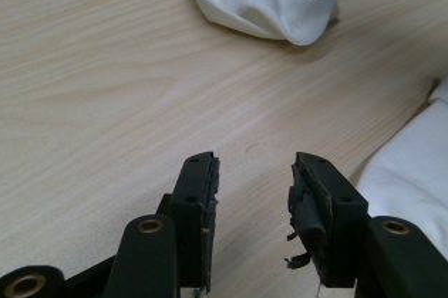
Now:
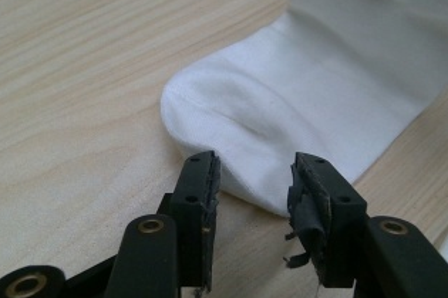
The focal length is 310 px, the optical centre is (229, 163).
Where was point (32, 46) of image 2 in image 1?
[96, 9]
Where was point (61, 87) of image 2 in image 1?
[120, 37]
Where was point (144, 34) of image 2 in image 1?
[178, 10]
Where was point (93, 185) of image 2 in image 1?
[146, 98]
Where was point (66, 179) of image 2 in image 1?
[127, 93]
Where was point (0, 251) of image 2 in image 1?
[85, 130]
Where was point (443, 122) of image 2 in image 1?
[387, 85]
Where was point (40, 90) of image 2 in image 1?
[105, 37]
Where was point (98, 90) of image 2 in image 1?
[147, 42]
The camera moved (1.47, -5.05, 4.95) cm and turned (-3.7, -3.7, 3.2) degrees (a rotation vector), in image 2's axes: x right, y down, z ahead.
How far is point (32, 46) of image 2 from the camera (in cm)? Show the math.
Match in image 1: (96, 9)
Lens distortion: small
Without the rotation = (96, 9) rotated by (3.7, 3.7, -3.2) degrees = (106, -5)
Shift in x = 106 - 32 = 74 px
Pixels from centre = 106 - 229 = -123 px
Depth = (focal length × move right - pixels from centre × move ahead) / shift = (310 × 1.47 - (-123) × 4.95) / 74 = (455.7 - (-608.85)) / 74 = 1064.55 / 74 = 14.4 cm
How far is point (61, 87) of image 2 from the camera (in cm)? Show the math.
Match in image 1: (120, 37)
Lens distortion: small
Without the rotation = (120, 37) rotated by (3.7, 3.7, -3.2) degrees = (132, 22)
Shift in x = 132 - 61 = 71 px
Pixels from centre = 132 - 229 = -97 px
Depth = (focal length × move right - pixels from centre × move ahead) / shift = (310 × 1.47 - (-97) × 4.95) / 71 = (455.7 - (-480.15)) / 71 = 935.85 / 71 = 13.2 cm
